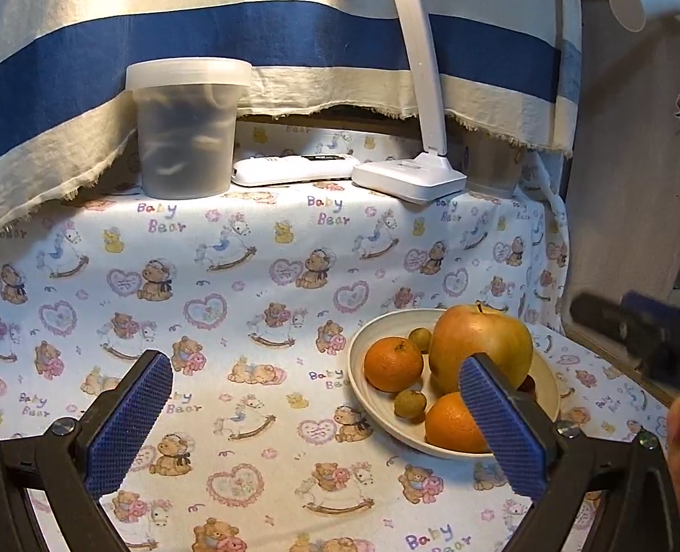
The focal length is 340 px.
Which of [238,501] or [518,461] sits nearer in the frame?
[518,461]

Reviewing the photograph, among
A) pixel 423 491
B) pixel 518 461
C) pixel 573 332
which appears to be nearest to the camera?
pixel 518 461

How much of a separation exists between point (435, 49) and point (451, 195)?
15.4 cm

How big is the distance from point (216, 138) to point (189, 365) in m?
0.19

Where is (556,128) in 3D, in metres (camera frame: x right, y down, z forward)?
(0.233, -0.149, 0.285)

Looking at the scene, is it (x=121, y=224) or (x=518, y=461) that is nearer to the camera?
(x=518, y=461)

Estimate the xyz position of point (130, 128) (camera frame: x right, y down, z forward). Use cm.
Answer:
(-17.0, -11.9, 22.3)

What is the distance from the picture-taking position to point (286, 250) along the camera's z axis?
0.27m

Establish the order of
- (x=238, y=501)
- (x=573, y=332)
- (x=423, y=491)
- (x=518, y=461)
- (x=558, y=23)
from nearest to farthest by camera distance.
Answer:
(x=518, y=461), (x=238, y=501), (x=423, y=491), (x=558, y=23), (x=573, y=332)

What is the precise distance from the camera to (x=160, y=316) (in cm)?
25.0

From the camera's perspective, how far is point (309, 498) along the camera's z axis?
0.592ft

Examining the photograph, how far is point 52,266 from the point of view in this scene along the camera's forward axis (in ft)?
0.63

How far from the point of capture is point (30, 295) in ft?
0.63

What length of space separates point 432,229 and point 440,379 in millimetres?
149

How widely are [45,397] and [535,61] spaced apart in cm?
54.8

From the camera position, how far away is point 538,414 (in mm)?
73

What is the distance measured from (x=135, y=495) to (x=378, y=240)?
0.917 feet

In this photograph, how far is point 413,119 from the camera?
454 mm

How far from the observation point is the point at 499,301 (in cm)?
38.4

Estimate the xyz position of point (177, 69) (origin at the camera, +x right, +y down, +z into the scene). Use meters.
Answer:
(-0.109, -0.140, 0.183)

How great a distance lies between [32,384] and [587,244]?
647 mm

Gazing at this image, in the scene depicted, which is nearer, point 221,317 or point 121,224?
point 121,224

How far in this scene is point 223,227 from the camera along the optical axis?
0.798ft
